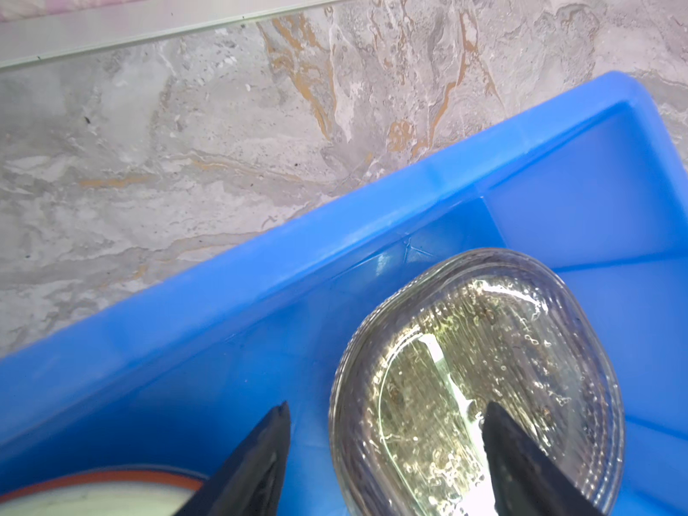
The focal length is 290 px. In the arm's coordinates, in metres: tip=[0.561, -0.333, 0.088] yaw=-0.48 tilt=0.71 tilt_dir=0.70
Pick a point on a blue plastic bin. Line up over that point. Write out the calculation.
Blue plastic bin: pixel (154, 382)
Where the gripper would land: (358, 390)
Error right in the image ≈ -0.086 m
Error up in the image ≈ 0.005 m
Image right, in the arm's axes = (cos(yaw), sin(yaw)) = (cos(-0.48), sin(-0.48)) = (0.887, -0.462)
Image up, in the arm's axes = (-sin(yaw), cos(yaw)) = (0.462, 0.887)
Move = error right × image right + error up × image up = -0.086 × (0.887, -0.462) + 0.005 × (0.462, 0.887) = (-0.074, 0.044) m
New position = tip + move = (0.561, -0.333) + (-0.074, 0.044) = (0.487, -0.289) m
Length of the move = √((-0.074)² + 0.044²) = 0.086 m
Lined up already (within 0.02 m)? 0.086 ≥ 0.02, so no
